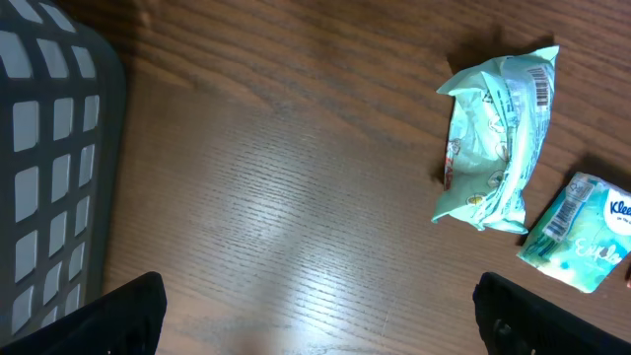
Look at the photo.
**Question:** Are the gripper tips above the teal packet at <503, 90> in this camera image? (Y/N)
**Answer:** N

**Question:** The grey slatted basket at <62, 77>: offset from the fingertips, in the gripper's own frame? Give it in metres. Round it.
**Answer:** left 0.13 m, up 0.05 m, forward 0.09 m

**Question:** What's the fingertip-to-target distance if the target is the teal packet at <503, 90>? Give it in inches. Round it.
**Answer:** 6 in

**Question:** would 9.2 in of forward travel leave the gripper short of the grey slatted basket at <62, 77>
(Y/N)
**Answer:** N

